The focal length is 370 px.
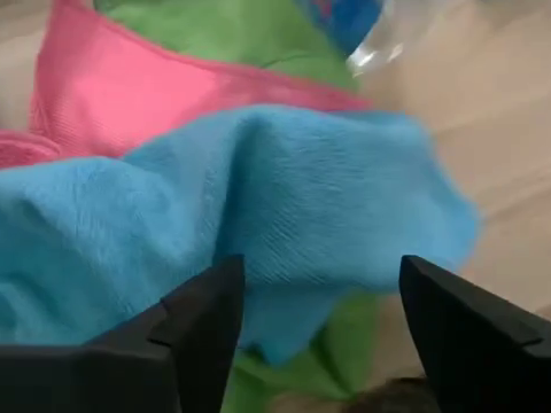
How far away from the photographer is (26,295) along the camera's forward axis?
0.151 meters

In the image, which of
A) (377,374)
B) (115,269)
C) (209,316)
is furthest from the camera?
(377,374)

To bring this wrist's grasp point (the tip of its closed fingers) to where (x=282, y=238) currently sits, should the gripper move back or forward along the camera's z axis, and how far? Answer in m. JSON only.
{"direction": "forward", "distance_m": 0.027}

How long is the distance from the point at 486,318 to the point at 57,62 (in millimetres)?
260

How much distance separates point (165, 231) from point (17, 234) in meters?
0.054

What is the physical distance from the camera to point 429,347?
8.6 cm

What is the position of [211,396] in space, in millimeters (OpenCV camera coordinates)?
(-13, 39, 77)

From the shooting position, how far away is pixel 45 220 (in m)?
0.132

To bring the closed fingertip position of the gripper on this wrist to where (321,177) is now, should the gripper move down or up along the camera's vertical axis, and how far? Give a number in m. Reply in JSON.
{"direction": "up", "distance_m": 0.031}

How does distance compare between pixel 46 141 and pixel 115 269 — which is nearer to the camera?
pixel 115 269

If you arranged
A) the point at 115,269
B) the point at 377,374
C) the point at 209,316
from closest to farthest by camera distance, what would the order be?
the point at 209,316
the point at 115,269
the point at 377,374

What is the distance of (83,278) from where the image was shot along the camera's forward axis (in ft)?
0.461

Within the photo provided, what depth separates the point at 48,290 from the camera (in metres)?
0.150

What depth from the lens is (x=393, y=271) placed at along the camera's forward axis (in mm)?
143

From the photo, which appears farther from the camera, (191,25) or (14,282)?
(191,25)

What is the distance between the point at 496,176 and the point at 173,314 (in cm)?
24.3

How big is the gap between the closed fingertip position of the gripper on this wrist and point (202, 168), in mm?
63

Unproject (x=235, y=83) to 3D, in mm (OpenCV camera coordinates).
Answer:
(-22, -68, 207)

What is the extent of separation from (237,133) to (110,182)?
0.167 feet

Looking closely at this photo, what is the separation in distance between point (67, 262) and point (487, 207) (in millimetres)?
240

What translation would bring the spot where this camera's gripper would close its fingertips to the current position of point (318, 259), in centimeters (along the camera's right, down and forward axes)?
(0.1, 0.0, 2.7)

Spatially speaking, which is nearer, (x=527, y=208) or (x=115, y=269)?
(x=115, y=269)

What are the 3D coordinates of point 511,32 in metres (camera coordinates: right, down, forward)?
(0.162, -0.119, 0.246)

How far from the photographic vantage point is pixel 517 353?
0.191 ft

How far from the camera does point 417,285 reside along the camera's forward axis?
92mm

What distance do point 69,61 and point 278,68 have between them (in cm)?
13.4

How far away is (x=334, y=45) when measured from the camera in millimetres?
241
